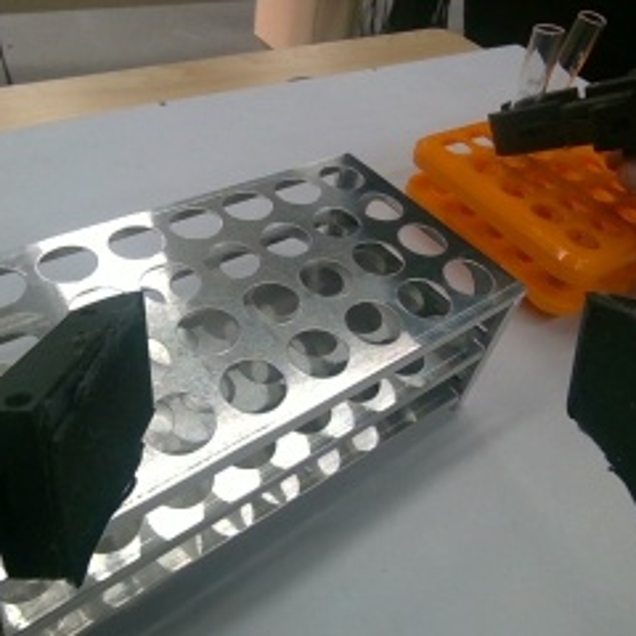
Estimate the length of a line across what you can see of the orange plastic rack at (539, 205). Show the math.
True size: about 12.9 cm
Opposite edges: (454, 130), (629, 283)
Size in pixels = sqrt((629 - 454)^2 + (283 - 130)^2) = 232 px
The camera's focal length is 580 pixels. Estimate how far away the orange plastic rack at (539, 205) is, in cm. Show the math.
Distance = focal length * true size / size in pixels = 580 * 12.9 / 232 = 32.2 cm
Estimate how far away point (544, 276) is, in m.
0.295
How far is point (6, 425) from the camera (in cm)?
6.3
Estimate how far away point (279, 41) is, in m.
2.199
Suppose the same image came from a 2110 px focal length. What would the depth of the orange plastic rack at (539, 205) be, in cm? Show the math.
Distance = focal length * true size / size in pixels = 2110 * 12.9 / 232 = 117.3 cm
